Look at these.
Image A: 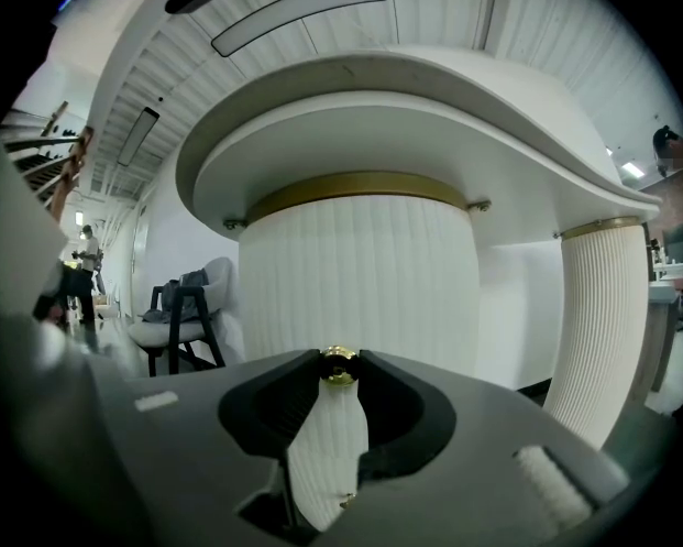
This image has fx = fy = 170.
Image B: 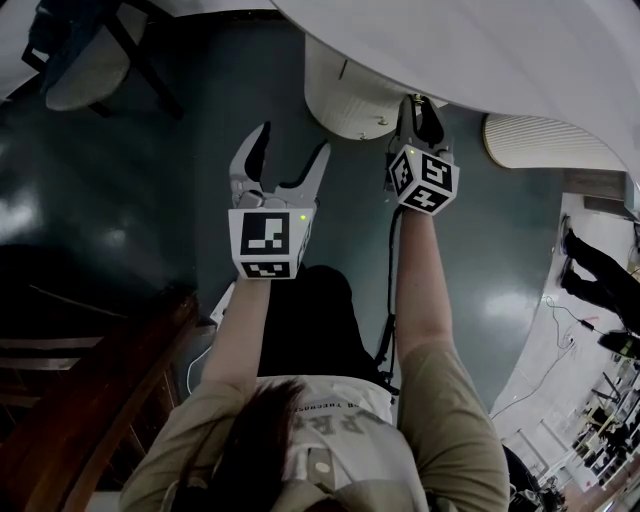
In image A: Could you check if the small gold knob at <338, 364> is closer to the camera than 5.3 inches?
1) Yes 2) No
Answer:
1)
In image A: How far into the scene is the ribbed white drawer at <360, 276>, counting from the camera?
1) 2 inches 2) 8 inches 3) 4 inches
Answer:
3)
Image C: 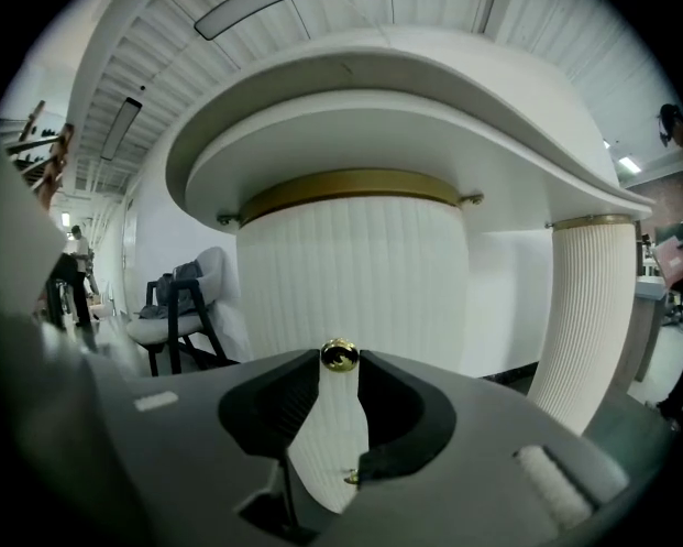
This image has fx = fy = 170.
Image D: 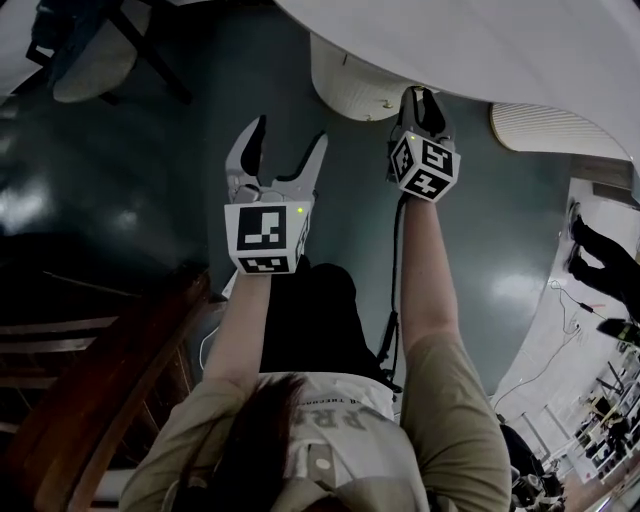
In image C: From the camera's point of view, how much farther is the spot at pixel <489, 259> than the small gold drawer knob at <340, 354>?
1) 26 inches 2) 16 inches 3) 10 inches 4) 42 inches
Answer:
2)
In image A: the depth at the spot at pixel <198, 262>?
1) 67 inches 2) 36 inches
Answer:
2)
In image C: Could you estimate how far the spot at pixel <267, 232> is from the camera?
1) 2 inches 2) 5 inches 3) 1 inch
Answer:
2)
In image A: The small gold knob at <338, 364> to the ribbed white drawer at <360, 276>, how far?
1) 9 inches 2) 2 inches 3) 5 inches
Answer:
2)
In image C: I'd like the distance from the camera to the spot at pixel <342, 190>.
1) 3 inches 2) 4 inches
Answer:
2)
